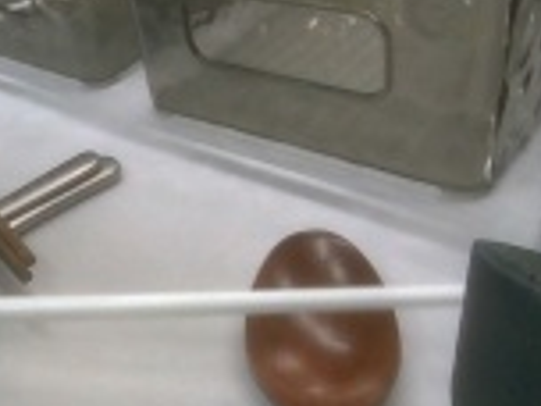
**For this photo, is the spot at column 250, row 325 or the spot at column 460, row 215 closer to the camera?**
the spot at column 250, row 325

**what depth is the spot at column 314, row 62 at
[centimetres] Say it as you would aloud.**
twenty-eight centimetres

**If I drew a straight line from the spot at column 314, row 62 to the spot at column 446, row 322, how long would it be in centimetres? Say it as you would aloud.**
ten centimetres

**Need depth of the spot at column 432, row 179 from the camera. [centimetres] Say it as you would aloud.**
twenty-eight centimetres

